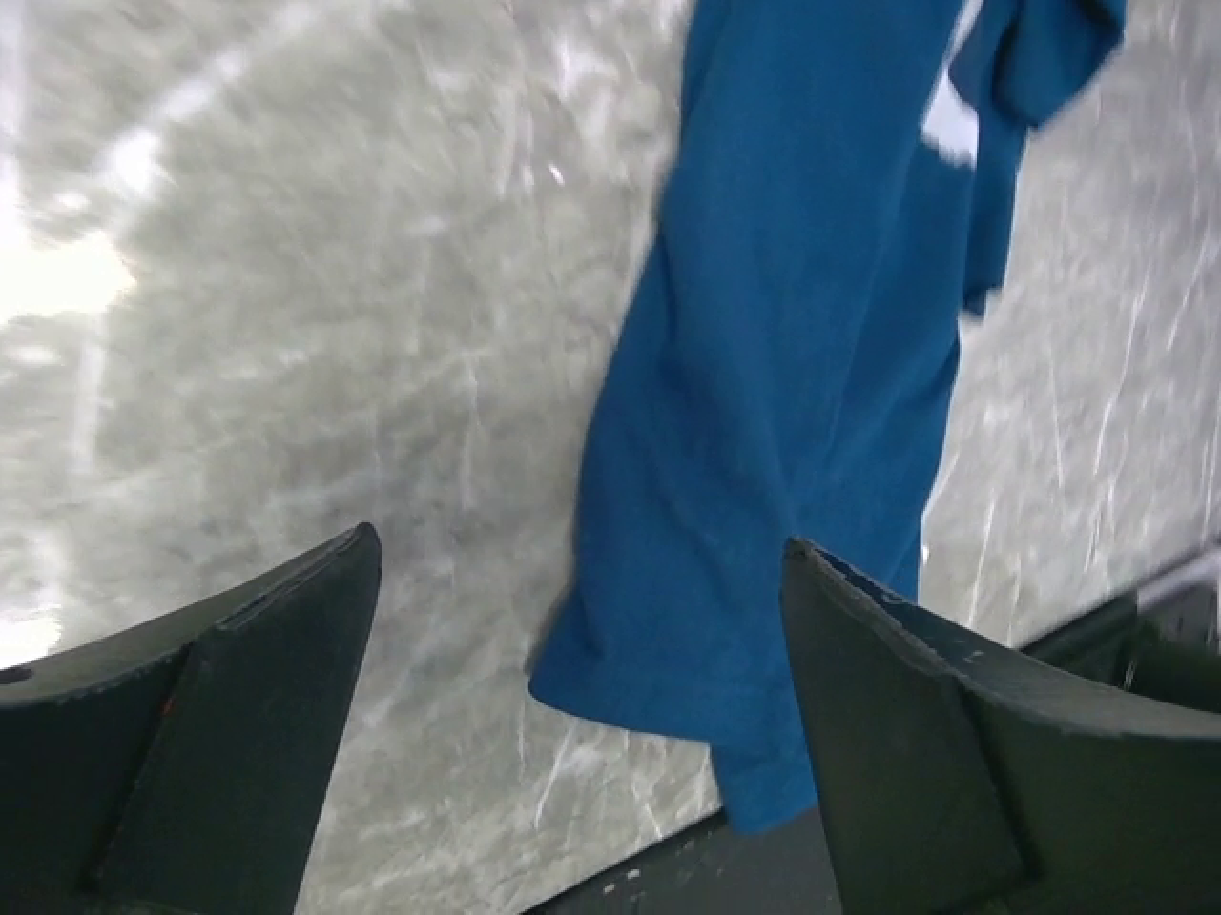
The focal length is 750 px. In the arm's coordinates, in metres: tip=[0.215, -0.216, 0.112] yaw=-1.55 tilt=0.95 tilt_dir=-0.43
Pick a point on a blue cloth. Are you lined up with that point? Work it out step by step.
Blue cloth: at (836, 214)
Spot straight below the gripper: (423, 501)
Offset right in the image ≈ 0.153 m
Offset up in the image ≈ 0.107 m
Image right, in the arm's axes = (cos(yaw), sin(yaw)) = (cos(-1.55), sin(-1.55)) = (0.021, -1.000)
Image up, in the arm's axes = (-sin(yaw), cos(yaw)) = (1.000, 0.021)
Move = offset right × image right + offset up × image up = 0.153 × (0.021, -1.000) + 0.107 × (1.000, 0.021) = (0.110, -0.151) m
New position = tip + move = (0.215, -0.216) + (0.110, -0.151) = (0.325, -0.367) m
Length of the move = √(0.110² + (-0.151)²) = 0.187 m
Lined up (within 0.02 m)? 0.187 ≥ 0.02, so no
